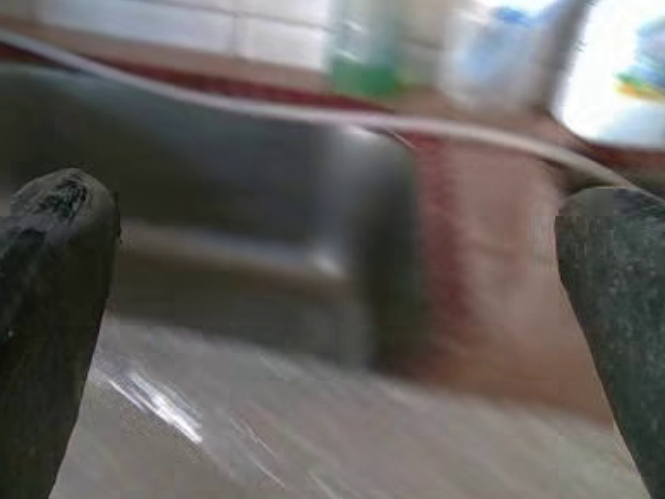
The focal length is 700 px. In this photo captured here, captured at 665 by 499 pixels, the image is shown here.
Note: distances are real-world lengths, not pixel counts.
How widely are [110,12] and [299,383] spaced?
48.8 cm

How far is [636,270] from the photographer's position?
0.273 ft

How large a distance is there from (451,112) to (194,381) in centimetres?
38.4

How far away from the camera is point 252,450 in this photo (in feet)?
0.617

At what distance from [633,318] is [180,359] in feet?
0.503

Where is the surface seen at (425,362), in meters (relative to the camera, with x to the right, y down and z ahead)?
(0.037, 0.044, 0.283)

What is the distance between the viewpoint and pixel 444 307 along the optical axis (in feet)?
1.044

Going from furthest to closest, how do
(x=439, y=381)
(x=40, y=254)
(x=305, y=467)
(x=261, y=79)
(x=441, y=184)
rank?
1. (x=261, y=79)
2. (x=441, y=184)
3. (x=439, y=381)
4. (x=305, y=467)
5. (x=40, y=254)

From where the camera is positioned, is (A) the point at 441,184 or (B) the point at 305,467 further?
(A) the point at 441,184

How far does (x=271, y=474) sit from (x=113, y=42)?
495mm

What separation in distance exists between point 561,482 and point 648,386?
5.38 inches

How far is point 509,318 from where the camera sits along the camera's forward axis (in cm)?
31.5

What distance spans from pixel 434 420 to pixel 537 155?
32.3 cm

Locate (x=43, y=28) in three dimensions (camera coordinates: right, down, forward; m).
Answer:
(-0.259, -0.198, 0.583)

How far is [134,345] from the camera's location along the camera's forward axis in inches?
8.36

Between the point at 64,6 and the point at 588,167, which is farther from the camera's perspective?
the point at 64,6

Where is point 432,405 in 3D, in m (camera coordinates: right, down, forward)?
(0.030, 0.047, 0.218)

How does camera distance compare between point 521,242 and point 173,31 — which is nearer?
point 521,242

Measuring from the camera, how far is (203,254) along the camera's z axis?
579 mm

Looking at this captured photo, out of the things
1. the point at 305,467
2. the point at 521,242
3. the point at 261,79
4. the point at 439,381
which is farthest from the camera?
the point at 261,79

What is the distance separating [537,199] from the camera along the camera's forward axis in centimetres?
42.9

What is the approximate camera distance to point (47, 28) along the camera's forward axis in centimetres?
58.5

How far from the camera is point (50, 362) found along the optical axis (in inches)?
2.90
